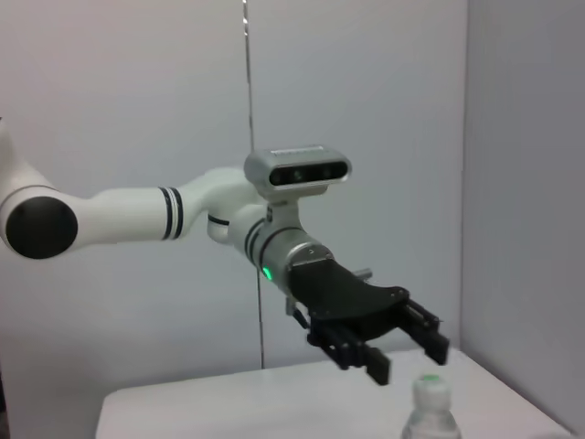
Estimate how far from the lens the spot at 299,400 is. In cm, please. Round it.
82 centimeters
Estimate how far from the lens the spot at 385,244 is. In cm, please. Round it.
95 centimeters
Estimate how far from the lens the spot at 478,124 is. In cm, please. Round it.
90 centimeters
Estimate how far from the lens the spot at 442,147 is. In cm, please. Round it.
94 centimeters
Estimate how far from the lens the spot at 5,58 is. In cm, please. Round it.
79 centimeters
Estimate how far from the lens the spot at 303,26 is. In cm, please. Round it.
86 centimeters
